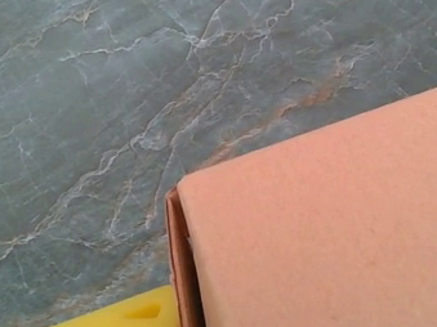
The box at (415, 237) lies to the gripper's right.
